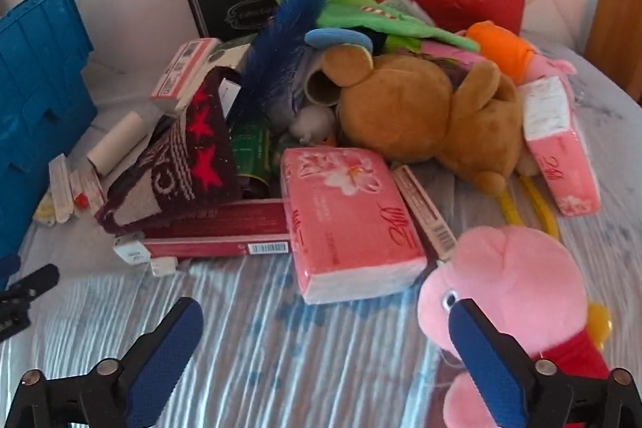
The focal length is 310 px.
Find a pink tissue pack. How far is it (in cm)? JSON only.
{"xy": [352, 215], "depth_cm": 21.4}
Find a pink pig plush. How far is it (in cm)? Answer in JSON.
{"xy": [514, 296], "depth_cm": 14.2}
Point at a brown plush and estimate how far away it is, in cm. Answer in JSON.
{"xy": [423, 108], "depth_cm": 23.3}
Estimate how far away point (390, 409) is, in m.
0.190
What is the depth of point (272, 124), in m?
0.307
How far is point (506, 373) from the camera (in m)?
0.066
